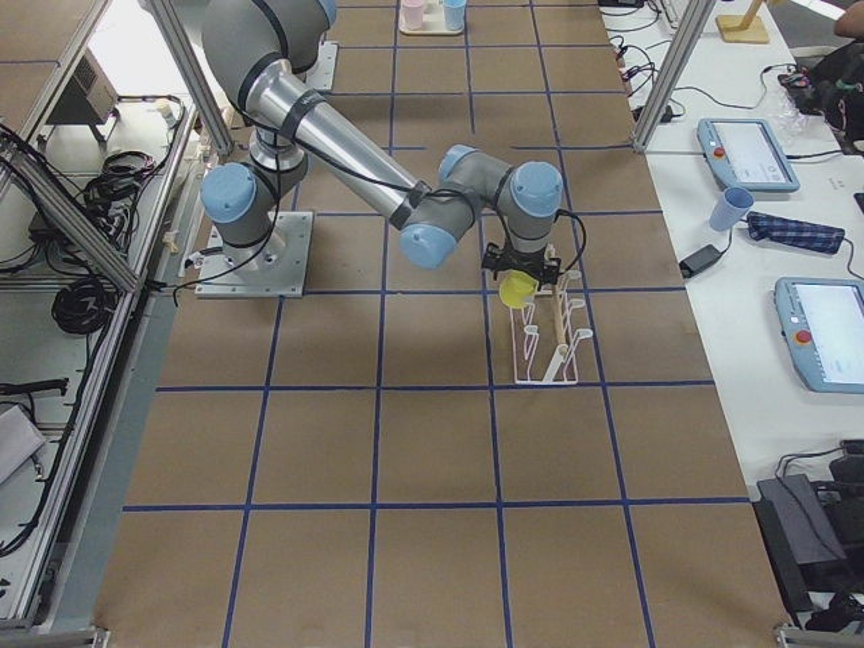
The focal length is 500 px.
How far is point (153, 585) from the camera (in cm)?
87.8
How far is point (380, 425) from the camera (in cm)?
102.4
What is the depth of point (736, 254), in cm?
132.0
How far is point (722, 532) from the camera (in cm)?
91.5
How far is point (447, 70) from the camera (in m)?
1.599
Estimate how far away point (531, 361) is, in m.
1.095
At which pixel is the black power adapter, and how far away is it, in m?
(705, 255), 1.296 m
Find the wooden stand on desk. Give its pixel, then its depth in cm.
(747, 29), 179.4 cm
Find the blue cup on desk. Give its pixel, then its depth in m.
(732, 204), 1.294 m
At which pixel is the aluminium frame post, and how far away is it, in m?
(691, 37), 1.115 m
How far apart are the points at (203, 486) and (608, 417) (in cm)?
81.7
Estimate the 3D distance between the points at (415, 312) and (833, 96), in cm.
148.6
